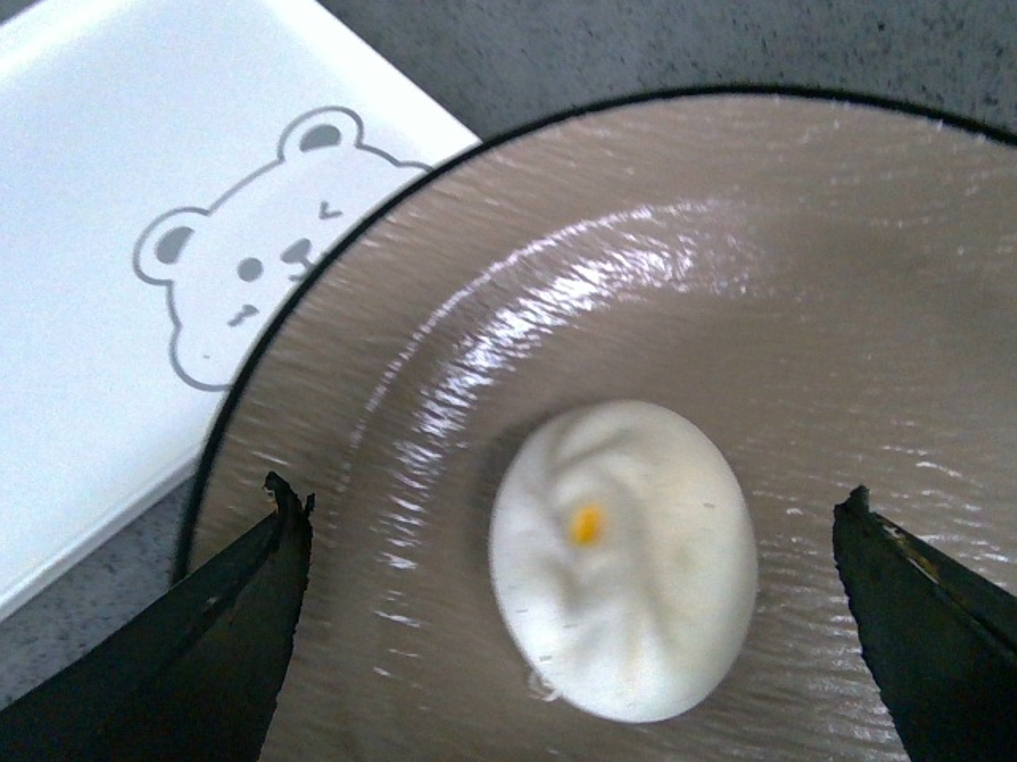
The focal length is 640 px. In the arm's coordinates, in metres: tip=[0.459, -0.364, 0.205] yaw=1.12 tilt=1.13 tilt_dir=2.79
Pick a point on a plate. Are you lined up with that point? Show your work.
Plate: pixel (782, 269)
Going straight down, the gripper lands at: (574, 559)
Error right in the picture ≈ 0.054 m
Error up in the picture ≈ 0.073 m
Picture right, in the arm's axes = (cos(yaw), sin(yaw)) = (cos(1.12), sin(1.12)) = (0.436, 0.900)
Picture up, in the arm's axes = (-sin(yaw), cos(yaw)) = (-0.900, 0.436)
Move = error right · picture right + error up · picture up = 0.054 · (0.436, 0.900) + 0.073 · (-0.900, 0.436) = (-0.042, 0.080) m
Goal = tip + move = (0.459, -0.364) + (-0.042, 0.080) = (0.417, -0.284) m
Length of the move = √((-0.042)² + 0.080²) = 0.090 m
Lined up (within 0.02 m)? 0.090 ≥ 0.02, so no
